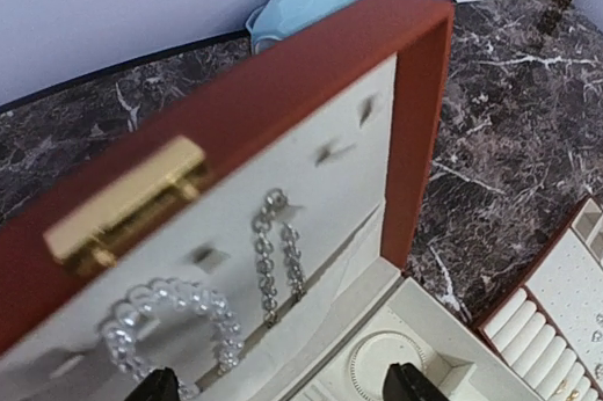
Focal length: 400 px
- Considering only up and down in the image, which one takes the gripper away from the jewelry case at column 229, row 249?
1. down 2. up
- 1.
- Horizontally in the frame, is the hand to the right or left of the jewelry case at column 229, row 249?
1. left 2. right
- 2.
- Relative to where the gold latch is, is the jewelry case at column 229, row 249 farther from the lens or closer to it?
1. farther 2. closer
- 1.
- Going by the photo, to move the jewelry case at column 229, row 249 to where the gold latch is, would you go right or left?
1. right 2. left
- 2.
